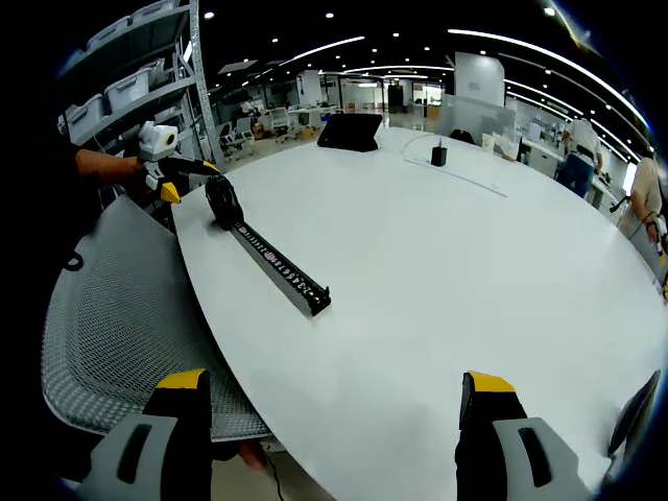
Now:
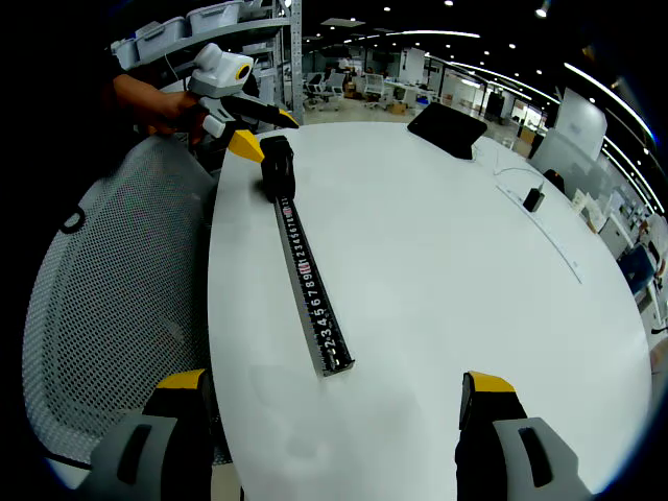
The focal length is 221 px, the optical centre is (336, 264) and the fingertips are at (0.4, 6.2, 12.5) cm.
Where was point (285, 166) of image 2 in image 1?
[230, 196]
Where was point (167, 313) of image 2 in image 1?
[169, 324]
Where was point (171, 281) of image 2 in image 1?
[164, 302]
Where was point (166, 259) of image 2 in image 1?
[155, 286]
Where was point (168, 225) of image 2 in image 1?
[149, 262]
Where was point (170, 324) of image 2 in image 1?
[174, 332]
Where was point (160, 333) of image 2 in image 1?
[167, 339]
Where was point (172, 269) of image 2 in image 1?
[162, 293]
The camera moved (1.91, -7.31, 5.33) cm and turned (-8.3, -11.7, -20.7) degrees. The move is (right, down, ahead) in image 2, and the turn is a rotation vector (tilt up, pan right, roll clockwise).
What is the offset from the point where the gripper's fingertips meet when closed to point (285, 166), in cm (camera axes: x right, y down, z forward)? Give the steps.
Match in image 1: (230, 196)
Lens distortion: too large to triangulate
Depth ≈ 28.1 cm
Right of the camera ≈ -7.1 cm
Down from the camera ≈ -13.7 cm
From the fingertips = (right, down, depth) - fingertips = (-7.1, -13.7, 28.1) - (0.4, 6.2, 12.5) = (-7.5, -19.9, 15.6) cm
Would the fingertips close on that exact spot? no
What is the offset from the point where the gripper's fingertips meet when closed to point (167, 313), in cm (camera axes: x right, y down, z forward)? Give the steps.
Match in image 1: (169, 324)
Lens distortion: too large to triangulate
Depth ≈ 16.7 cm
Right of the camera ≈ -16.6 cm
Down from the camera ≈ 4.8 cm
From the fingertips = (right, down, depth) - fingertips = (-16.6, 4.8, 16.7) - (0.4, 6.2, 12.5) = (-17.0, -1.4, 4.2) cm
Would the fingertips close on that exact spot? no
